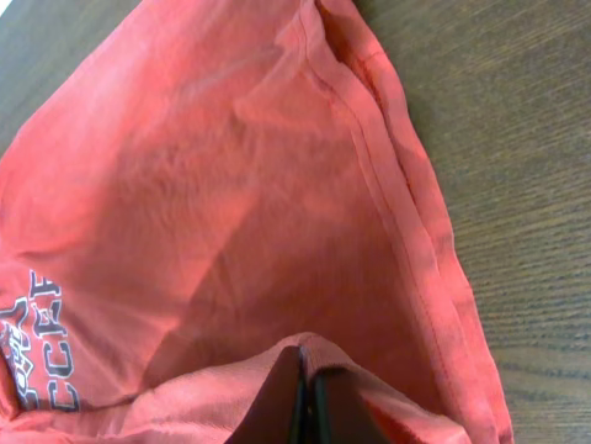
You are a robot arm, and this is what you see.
(1) What's the camera depth reading for the surface at [521, 99], in cm?
Solution: 15.8cm, roughly.
(2) What's the camera depth reading for the surface at [47, 22], in cm?
Solution: 37.2cm, roughly.
(3) What's the camera depth reading for the surface at [196, 394], in cm?
Solution: 24.6cm, roughly.
(4) What's the camera depth reading for the surface at [313, 157], in cm?
Solution: 20.9cm, roughly.
(5) What's the camera depth reading for the surface at [443, 327], in cm?
Solution: 17.3cm, roughly.
(6) What's the camera depth reading for the surface at [424, 149], in cm?
Solution: 17.9cm, roughly.
(7) Find the real distance, not the image one, between the surface at [196, 394] and the surface at [47, 22]. Use cm.
Solution: Best guess: 35.7cm.
